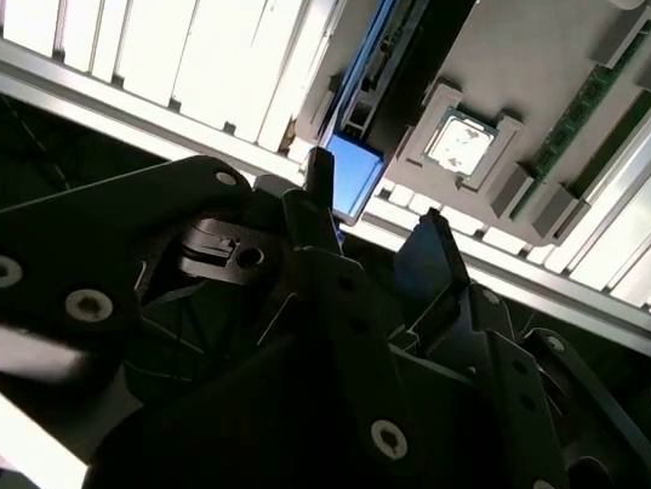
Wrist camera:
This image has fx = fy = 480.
**Question:** farther from camera: the disk near (416, 37) or the surface at (100, 242)? Tell me briefly.
**Answer:** Farther: the disk near (416, 37)

**Question:** farther from camera: the surface at (194, 104) or the surface at (433, 4)? Tell me briefly.
**Answer:** Farther: the surface at (194, 104)

**Question:** 120 millimeters — is the surface at (297, 13) closer than that to the camera?
**Answer:** No

**Question:** Determine whether the surface at (140, 57) is positioned at a distance of less than 200 millimeters from the camera.
**Answer:** No

